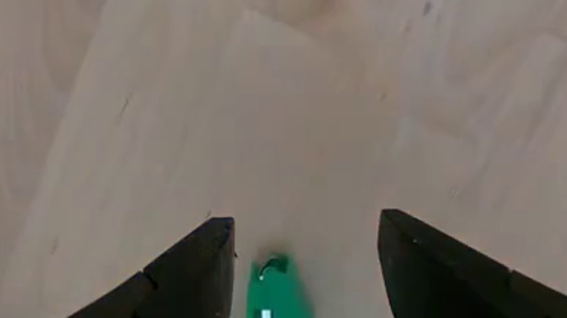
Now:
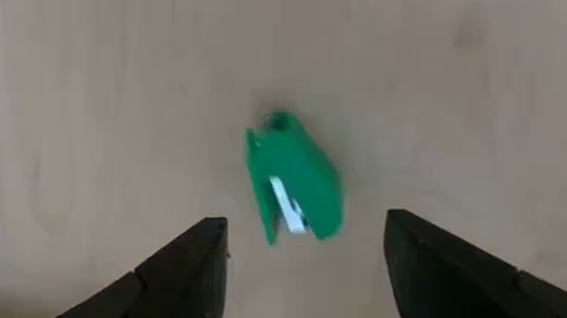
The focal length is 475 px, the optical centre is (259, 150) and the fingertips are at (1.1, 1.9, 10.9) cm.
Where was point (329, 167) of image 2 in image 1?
[310, 308]
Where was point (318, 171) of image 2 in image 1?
[302, 307]
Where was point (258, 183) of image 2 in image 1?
[251, 311]
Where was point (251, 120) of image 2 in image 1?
[256, 255]
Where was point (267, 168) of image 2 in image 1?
[263, 299]
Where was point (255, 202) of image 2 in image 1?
out of view
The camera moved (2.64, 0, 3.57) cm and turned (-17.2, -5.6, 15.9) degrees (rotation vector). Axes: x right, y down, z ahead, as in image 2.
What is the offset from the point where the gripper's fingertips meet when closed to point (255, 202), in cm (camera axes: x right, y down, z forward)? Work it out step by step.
In image 1: out of view, so can't triangulate
Depth ≈ 16.0 cm
Right of the camera = (x - centre x) * depth / focal length = (255 - 259) * 16.0 / 475 = -0.1 cm
Down from the camera = (y - centre y) * depth / focal length = (202 - 150) * 16.0 / 475 = 1.8 cm
Offset = (right, down, depth) - fingertips = (-0.1, 1.8, 16.0) - (1.1, 1.9, 10.9) = (-1.2, -0.1, 5.1) cm
Between the fingers? no
